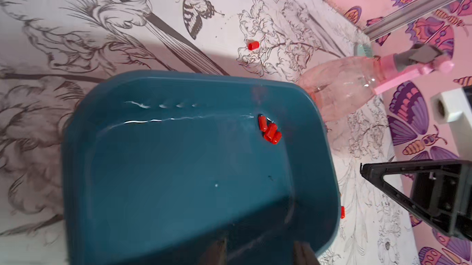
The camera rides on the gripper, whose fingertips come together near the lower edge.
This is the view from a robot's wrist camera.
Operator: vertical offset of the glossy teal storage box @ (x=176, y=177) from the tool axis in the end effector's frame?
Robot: Down: 46 millimetres.
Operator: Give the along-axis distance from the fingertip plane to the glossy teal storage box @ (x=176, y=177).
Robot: Approximately 104 millimetres.
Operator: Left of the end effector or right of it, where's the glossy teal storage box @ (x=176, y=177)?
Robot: Left.
